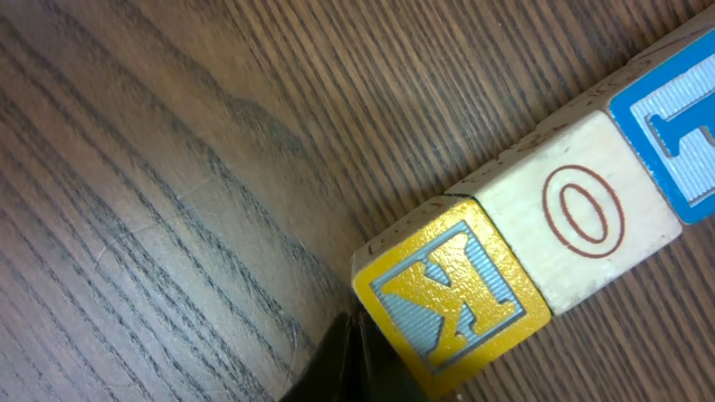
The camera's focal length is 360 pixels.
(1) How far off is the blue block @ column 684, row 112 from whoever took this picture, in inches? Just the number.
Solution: 2.9
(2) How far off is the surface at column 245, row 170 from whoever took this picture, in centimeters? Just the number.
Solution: 10.2
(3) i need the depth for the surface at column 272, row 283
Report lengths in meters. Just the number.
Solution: 0.103
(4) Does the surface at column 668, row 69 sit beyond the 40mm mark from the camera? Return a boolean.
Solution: true
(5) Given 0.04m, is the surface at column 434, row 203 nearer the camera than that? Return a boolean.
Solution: false
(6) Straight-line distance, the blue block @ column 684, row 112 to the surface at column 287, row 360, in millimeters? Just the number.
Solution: 112
